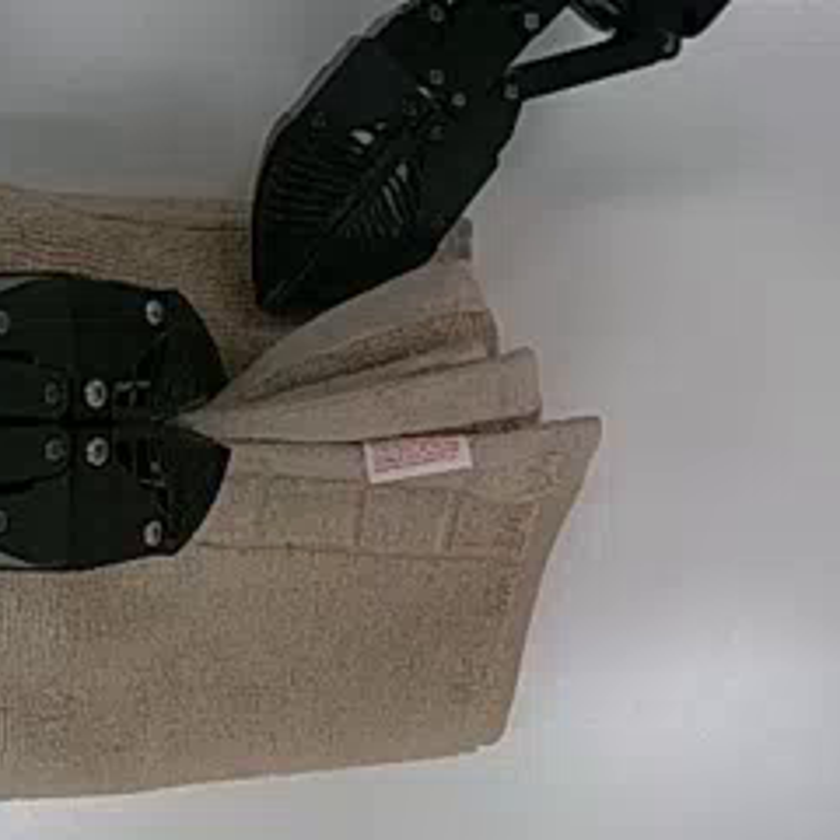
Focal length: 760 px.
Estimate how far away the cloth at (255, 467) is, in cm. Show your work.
True span ≈ 19.4 cm
Edges: (233, 209), (282, 771)
Span in pixels = √((282 - 233)² + (771 - 209)²) = 564 px
Depth = focal length × true span / span in pixels = 760 × 19.4 / 564 = 26.1 cm
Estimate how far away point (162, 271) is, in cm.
23.5
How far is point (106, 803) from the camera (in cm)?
29.3
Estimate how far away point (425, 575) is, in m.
0.270
